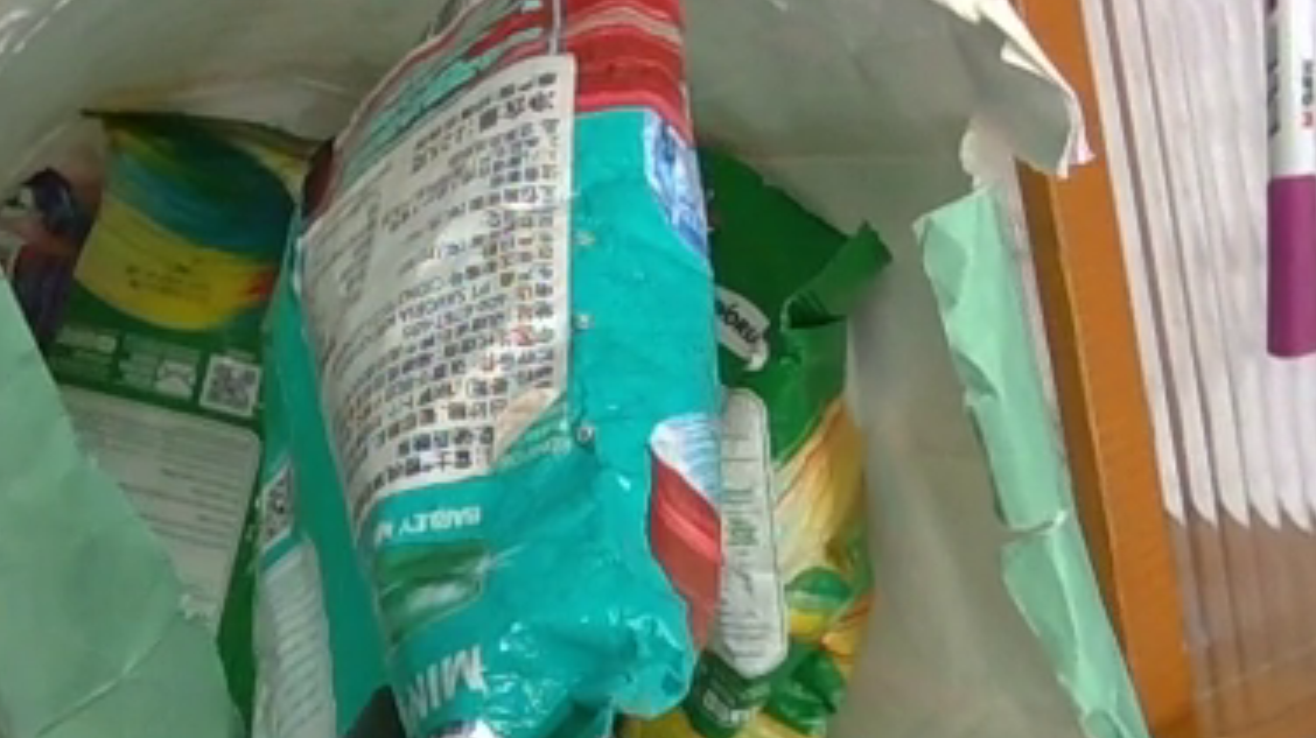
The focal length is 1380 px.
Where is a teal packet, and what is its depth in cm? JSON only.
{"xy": [495, 250], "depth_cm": 14.0}
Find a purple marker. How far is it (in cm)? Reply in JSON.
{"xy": [1289, 225], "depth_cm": 31.8}
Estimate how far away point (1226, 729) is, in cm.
31.8
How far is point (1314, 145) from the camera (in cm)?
31.5
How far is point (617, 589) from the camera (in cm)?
11.5
